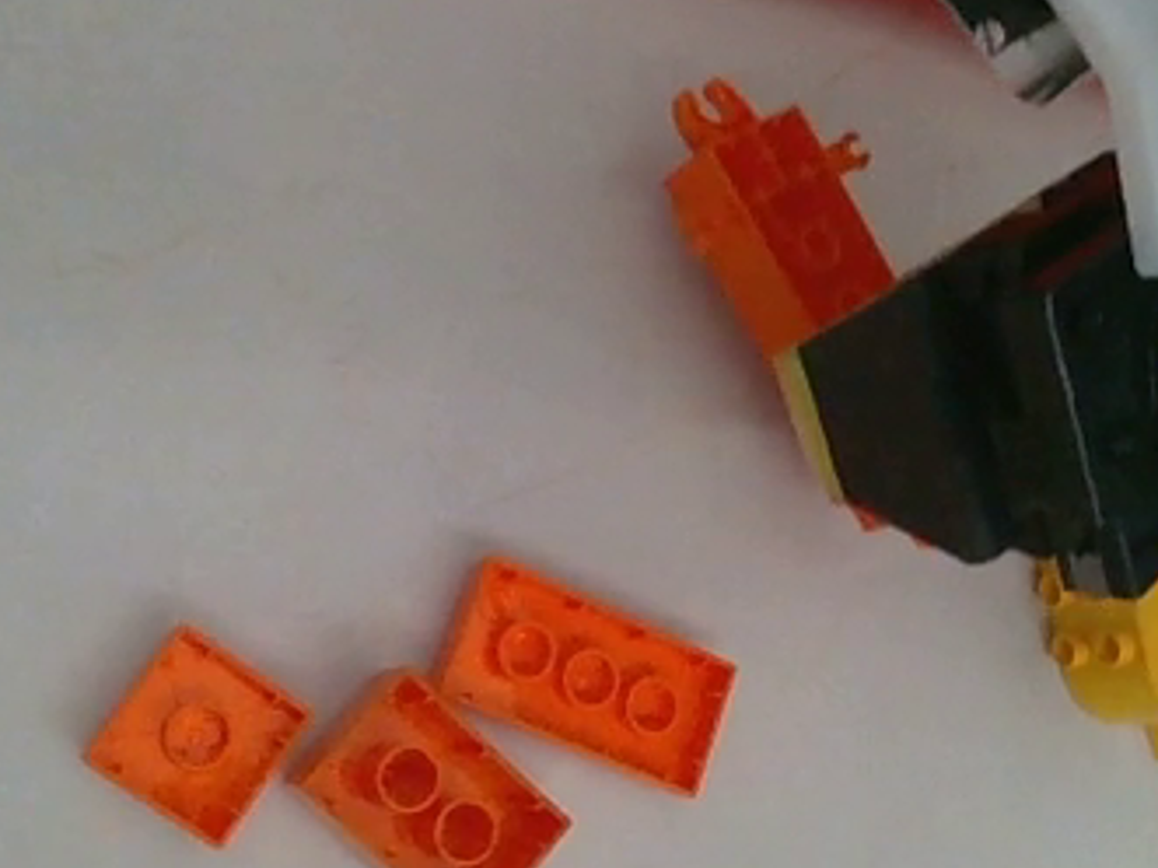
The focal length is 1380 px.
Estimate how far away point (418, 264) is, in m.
0.311
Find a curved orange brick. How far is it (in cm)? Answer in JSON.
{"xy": [194, 743], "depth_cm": 26.8}
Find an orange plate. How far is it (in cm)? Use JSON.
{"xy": [411, 785], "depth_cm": 27.4}
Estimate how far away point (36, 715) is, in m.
0.264
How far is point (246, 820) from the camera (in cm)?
27.6
